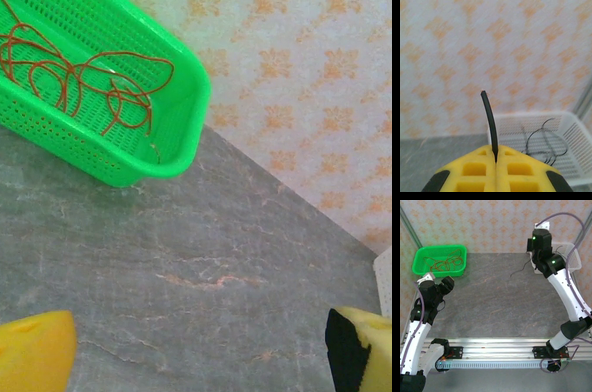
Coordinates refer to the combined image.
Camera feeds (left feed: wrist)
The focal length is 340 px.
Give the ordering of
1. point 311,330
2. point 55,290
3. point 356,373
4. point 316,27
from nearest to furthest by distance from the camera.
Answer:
point 356,373 → point 55,290 → point 316,27 → point 311,330

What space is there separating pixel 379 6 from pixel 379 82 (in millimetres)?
108

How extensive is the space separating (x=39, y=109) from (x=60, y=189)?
0.355ft

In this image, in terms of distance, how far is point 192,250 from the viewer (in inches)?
18.17

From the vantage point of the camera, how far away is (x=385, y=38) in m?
0.468

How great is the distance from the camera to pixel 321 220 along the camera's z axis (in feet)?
2.295

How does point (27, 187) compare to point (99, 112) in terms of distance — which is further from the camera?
point (99, 112)

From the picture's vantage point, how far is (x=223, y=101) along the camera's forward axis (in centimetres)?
58.5

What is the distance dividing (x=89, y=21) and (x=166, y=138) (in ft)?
0.680

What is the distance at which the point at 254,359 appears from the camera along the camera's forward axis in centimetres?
43.4

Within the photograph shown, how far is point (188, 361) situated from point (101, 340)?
10.6 centimetres

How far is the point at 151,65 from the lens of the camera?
20.61 inches

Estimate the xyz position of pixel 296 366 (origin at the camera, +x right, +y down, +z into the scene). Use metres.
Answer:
(0.140, 0.237, 0.470)

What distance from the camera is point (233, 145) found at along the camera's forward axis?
2.104 ft

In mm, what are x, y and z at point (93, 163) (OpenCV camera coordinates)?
(-116, -37, 386)

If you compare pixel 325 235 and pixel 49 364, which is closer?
pixel 49 364

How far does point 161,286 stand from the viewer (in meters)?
0.408

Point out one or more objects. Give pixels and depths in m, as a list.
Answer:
- green basket [183,121]: 0.461 m
